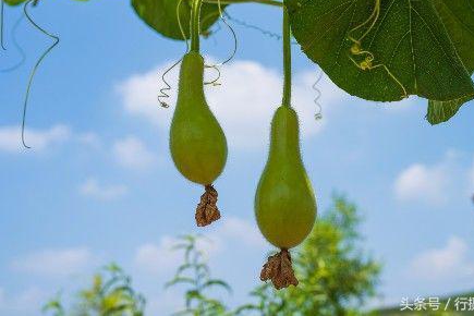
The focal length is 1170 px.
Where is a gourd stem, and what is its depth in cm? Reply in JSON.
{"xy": [287, 59], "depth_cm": 75.0}
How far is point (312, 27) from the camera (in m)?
0.795
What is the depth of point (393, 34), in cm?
82.8
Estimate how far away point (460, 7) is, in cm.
89.6
